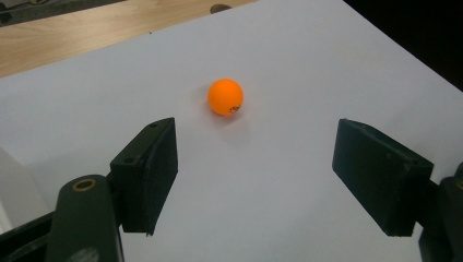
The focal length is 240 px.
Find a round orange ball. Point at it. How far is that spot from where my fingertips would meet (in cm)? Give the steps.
Where the fingertips would meet: pixel (252, 135), depth ≈ 11.2 cm
Round orange ball: pixel (226, 97), depth ≈ 25.2 cm
Forward = object depth - fingertip depth = 25.2 - 11.2 = 14.0 cm
Right of the fingertips ≈ -1.5 cm
Down from the fingertips ≈ -3.8 cm
Straight-line distance = √(forward² + right² + down²) = √(14.0² + (-1.5)² + (-3.8)²) = 14.6 cm
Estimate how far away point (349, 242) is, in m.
0.24
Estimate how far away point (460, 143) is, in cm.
34.6
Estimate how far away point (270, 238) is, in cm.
22.2
